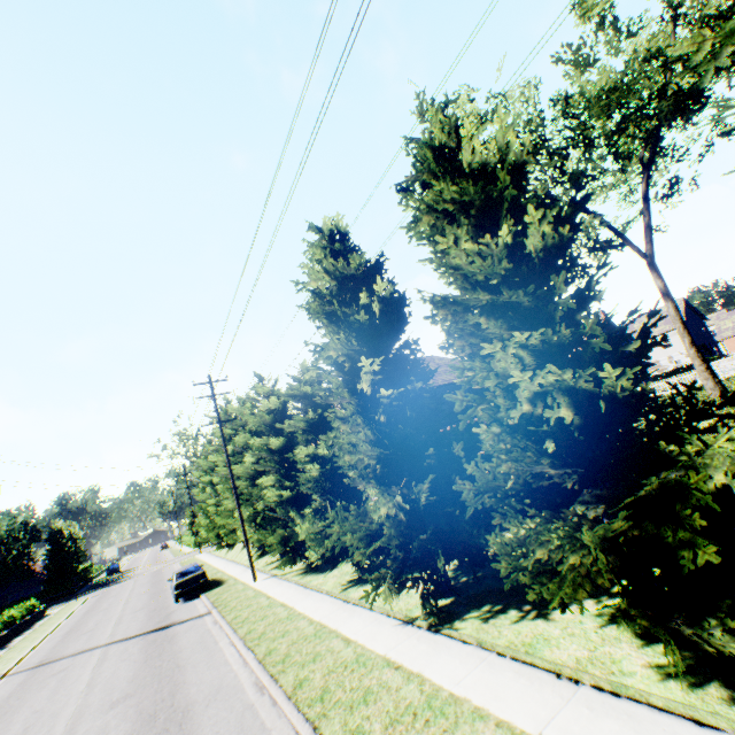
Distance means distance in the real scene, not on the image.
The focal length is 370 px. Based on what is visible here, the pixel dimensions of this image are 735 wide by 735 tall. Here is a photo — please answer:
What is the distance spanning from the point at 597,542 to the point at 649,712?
6.56 ft

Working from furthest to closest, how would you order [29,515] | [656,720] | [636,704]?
[29,515]
[636,704]
[656,720]

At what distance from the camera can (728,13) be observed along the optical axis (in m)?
16.8

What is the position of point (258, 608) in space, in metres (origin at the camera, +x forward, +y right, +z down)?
(14.59, -4.31, 9.55)

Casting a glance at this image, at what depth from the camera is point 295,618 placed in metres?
12.0

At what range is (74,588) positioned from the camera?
5106 centimetres

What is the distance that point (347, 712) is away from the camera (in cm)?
648

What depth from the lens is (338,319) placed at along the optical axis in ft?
38.4

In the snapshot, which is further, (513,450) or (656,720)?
(513,450)

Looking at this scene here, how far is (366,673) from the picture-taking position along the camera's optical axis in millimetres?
7488

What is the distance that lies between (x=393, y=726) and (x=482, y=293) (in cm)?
712

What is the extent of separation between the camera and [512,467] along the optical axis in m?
6.39

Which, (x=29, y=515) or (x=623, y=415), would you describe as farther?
(x=29, y=515)

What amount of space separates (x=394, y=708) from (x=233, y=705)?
14.4ft

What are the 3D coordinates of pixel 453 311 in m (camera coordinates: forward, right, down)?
(7.78, 1.81, -1.18)

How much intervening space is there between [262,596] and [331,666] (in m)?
9.40

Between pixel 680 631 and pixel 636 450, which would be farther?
pixel 636 450

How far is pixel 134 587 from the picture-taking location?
1411 inches

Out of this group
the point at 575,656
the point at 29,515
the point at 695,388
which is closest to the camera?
the point at 575,656

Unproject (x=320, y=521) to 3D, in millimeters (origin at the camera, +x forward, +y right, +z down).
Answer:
(15031, -1902, 6318)

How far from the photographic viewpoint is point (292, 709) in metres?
7.14

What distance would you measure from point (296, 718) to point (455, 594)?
4944 mm

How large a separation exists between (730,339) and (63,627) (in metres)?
97.9
